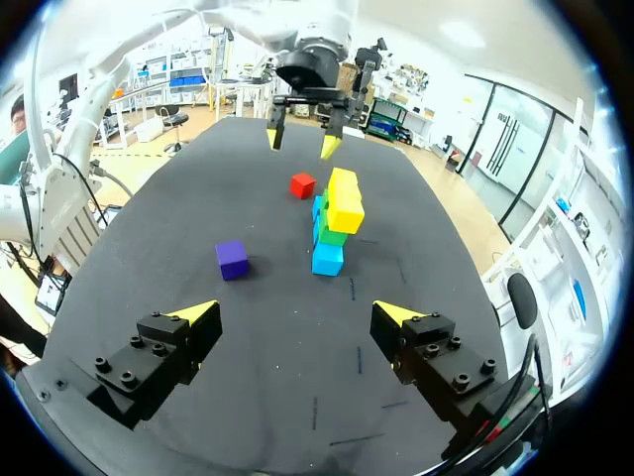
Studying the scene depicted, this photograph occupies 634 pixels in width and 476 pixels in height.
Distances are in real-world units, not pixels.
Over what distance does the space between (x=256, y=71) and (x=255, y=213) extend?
2.138 m

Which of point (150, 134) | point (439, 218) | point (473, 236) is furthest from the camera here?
point (150, 134)

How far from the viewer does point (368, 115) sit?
128.27 inches

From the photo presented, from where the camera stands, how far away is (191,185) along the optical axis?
33.0 cm

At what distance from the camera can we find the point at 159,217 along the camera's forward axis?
0.265 m

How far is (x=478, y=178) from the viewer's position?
130.65 inches

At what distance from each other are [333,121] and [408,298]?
0.276 meters

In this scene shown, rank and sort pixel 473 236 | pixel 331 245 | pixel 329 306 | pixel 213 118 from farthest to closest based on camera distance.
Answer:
pixel 213 118
pixel 473 236
pixel 331 245
pixel 329 306

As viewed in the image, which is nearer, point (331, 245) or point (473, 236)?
point (331, 245)

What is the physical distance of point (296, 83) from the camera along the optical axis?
266 millimetres

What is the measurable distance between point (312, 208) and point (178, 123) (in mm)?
2195

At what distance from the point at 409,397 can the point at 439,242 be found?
29.2cm

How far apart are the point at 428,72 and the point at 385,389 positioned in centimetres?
506.4

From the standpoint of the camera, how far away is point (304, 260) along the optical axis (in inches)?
10.37

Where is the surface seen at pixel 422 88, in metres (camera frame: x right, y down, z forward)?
(2.492, -2.992, 3.106)

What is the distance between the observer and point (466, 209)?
2267 millimetres

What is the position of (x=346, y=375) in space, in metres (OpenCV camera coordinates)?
(0.042, 0.141, 0.167)

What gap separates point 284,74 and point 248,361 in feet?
1.185

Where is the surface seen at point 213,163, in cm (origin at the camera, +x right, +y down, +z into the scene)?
(-19.0, -14.3, 39.6)

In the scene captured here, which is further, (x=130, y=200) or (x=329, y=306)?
(x=130, y=200)

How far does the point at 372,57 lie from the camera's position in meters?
1.671

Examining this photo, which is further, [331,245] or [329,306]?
[331,245]

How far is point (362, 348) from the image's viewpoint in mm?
190
